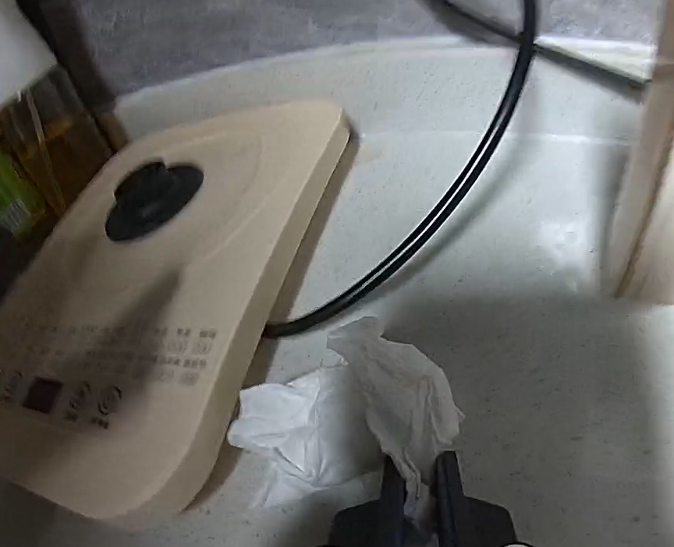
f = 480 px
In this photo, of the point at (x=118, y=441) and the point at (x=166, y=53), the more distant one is the point at (x=166, y=53).
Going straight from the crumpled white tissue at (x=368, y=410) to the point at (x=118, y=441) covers 8.1 centimeters.
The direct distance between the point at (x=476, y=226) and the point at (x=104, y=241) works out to 17.6 centimeters.
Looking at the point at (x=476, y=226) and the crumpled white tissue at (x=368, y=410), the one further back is the point at (x=476, y=226).
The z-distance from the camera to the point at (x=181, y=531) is 13.4 centimeters.
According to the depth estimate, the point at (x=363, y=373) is 12.8 centimeters from the camera.
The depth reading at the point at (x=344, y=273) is 19.0 centimeters.
